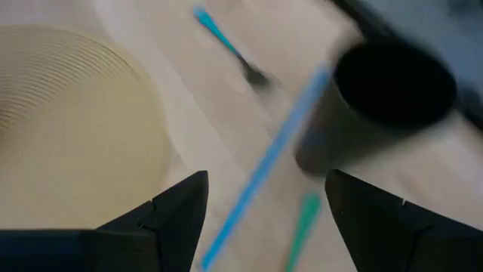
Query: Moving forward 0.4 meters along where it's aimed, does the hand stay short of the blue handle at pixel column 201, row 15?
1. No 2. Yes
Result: 1.
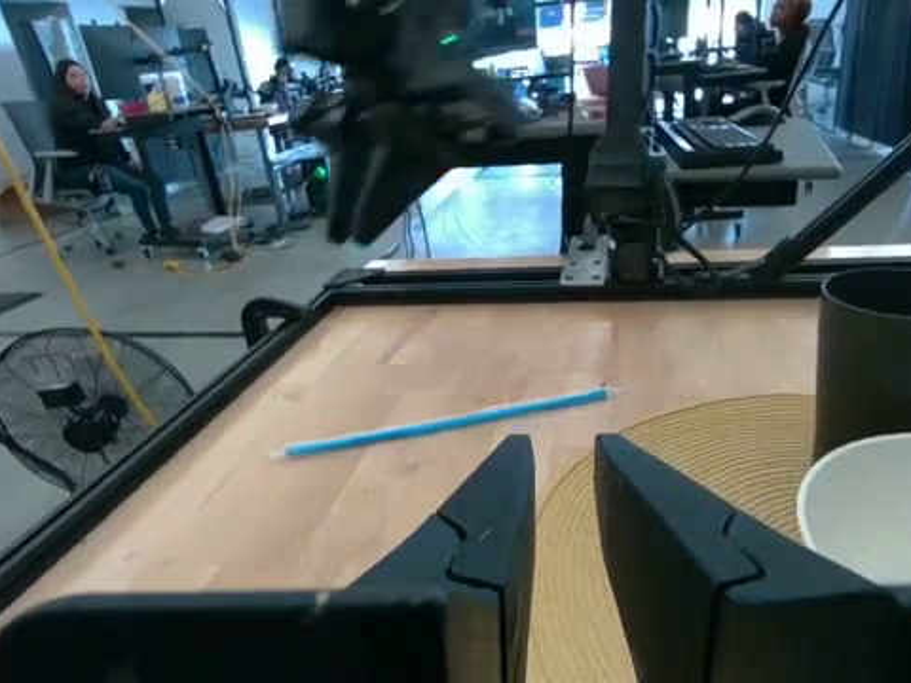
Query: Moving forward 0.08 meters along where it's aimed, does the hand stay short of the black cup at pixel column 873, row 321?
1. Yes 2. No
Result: 1.
